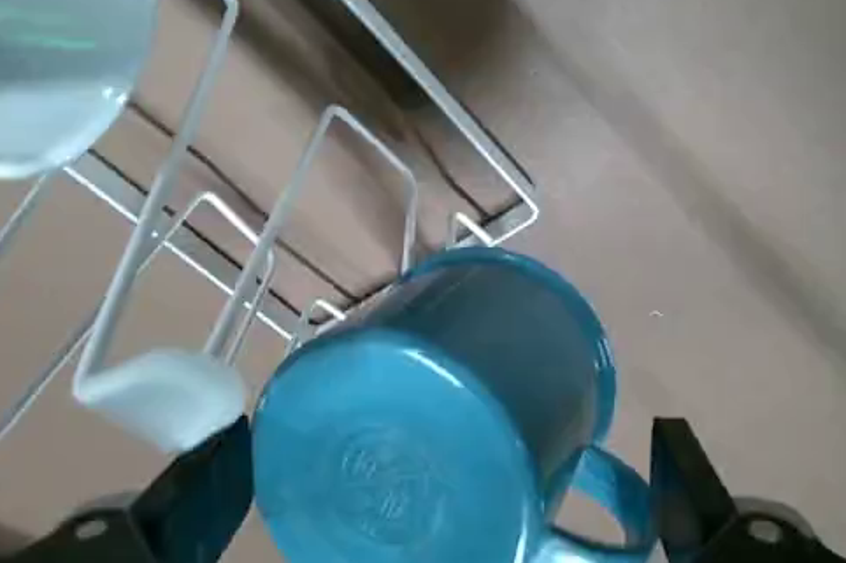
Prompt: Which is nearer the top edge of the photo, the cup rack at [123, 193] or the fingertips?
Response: the cup rack at [123, 193]

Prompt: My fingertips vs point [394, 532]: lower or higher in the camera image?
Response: higher

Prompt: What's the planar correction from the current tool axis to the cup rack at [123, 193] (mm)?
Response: left: 141, then up: 41

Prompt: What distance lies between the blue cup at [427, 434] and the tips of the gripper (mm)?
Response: 25

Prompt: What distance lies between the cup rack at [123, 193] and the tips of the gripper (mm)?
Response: 190

